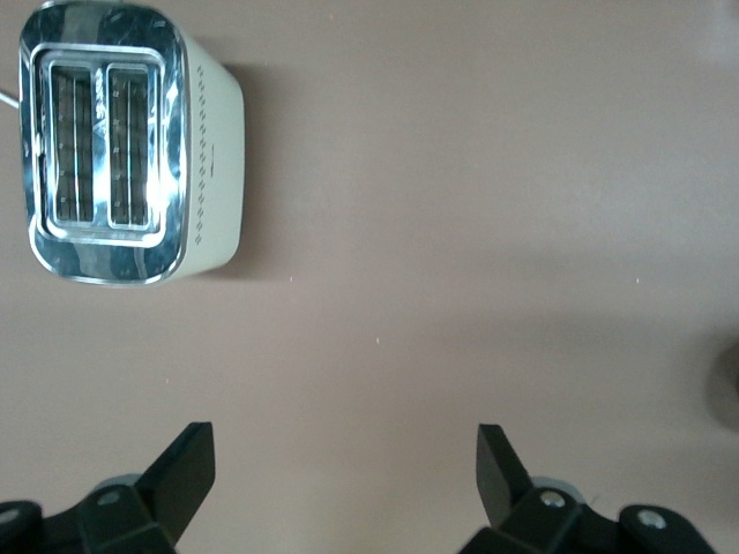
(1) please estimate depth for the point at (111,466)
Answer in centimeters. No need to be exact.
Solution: 63 centimeters from the camera.
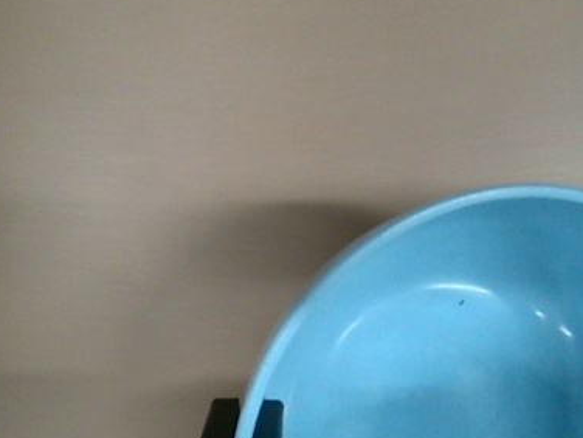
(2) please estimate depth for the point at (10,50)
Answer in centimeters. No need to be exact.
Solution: 20 centimeters from the camera.
